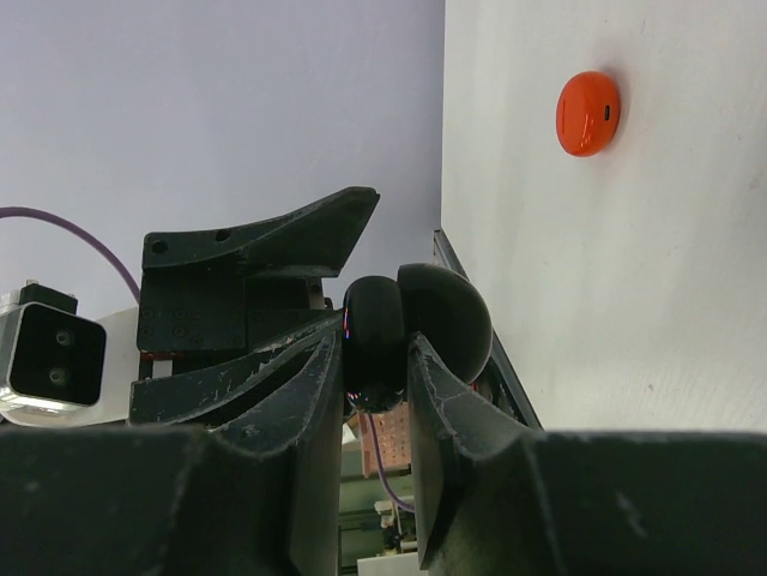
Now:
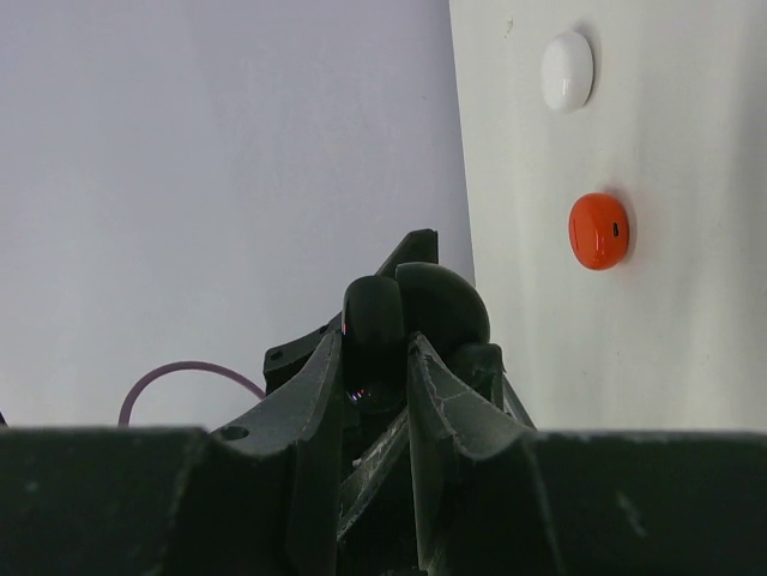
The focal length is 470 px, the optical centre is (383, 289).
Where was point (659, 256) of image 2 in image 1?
[648, 141]
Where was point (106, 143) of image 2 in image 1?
out of view
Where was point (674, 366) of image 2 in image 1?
[641, 253]
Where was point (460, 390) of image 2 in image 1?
on the gripper
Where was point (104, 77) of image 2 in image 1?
out of view
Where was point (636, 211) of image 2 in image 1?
[632, 93]
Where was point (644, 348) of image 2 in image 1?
[614, 236]
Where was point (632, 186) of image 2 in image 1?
[632, 64]
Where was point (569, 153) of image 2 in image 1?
[569, 24]
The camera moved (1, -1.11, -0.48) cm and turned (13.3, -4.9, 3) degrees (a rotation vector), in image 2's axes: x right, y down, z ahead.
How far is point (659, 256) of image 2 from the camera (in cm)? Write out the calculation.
Same point in image 1: (648, 141)
Lens distortion: small
With the camera's turn undone = (648, 141) rotated by (-13.3, 4.9, -3) degrees = (684, 236)
Disparity in x = 684 - 659 = 25 px
Pixels from centre = 684 - 383 = 301 px
Depth = (focal length · move right - pixels from centre · move ahead) / disparity = (470 · 1 - 301 · (-0.48)) / 25 = (470 - (-144.48)) / 25 = 614.48 / 25 = 24.6 cm
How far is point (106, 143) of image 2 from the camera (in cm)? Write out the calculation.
Same point in image 1: out of view, so can't triangulate
Depth ≈ 73.5 cm
